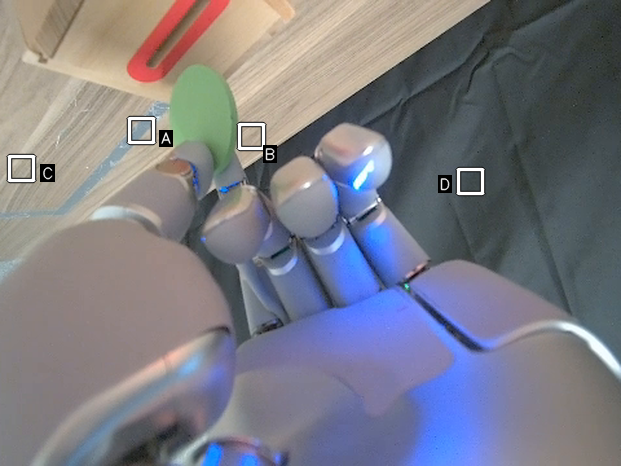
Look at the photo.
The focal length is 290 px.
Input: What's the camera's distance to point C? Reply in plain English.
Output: Maybe 31.7 centimeters.
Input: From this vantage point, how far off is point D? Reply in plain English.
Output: I'd estimate 44.6 centimeters.
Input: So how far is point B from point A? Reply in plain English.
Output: I'd say 16.9 centimeters.
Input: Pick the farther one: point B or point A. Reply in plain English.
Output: Point B, by depth.
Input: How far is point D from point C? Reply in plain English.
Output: roughly 58.1 centimeters
